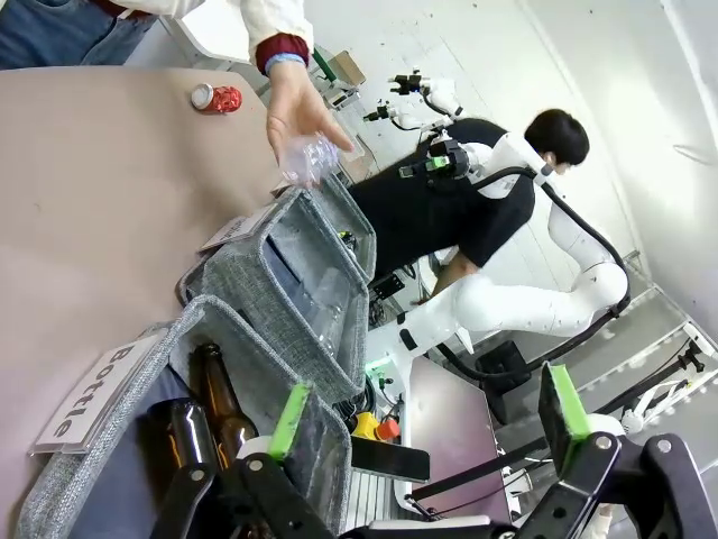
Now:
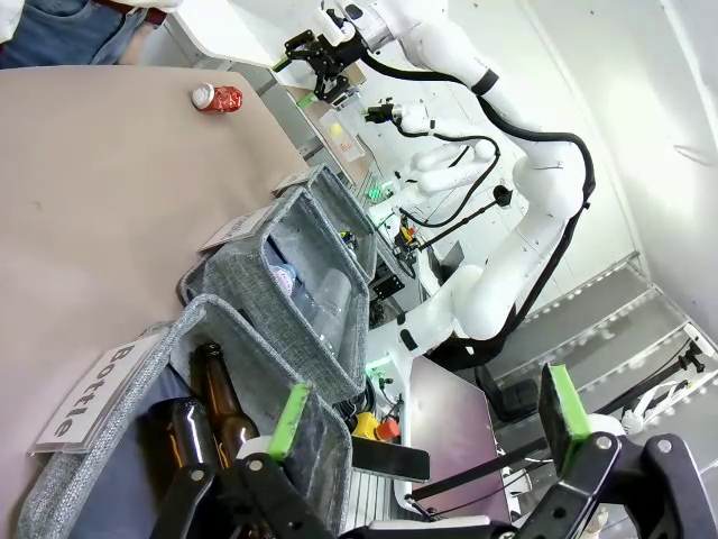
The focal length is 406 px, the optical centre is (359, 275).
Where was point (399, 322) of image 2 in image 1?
[399, 322]
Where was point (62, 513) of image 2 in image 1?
[61, 513]
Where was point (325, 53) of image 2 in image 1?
moved
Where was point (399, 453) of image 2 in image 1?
[399, 453]
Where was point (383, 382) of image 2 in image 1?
[383, 382]
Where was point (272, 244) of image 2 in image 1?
[271, 244]
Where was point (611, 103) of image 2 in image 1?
[611, 103]
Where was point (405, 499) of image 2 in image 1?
[405, 499]
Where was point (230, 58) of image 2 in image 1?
[229, 59]
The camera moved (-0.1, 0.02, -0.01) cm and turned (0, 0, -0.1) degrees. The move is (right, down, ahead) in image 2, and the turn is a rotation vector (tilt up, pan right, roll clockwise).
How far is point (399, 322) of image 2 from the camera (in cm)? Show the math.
Same point in image 1: (399, 322)
Lens distortion: small
With the camera's turn undone = (399, 322) rotated by (0, 0, 0.1) degrees = (399, 322)
Disparity in x = 399 − 399 = 0 px, too small to triangulate
Depth ≈ 101.0 cm
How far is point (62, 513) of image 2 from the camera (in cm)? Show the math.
Same point in image 1: (61, 513)
Lens distortion: too large to triangulate
Depth ≈ 13.4 cm
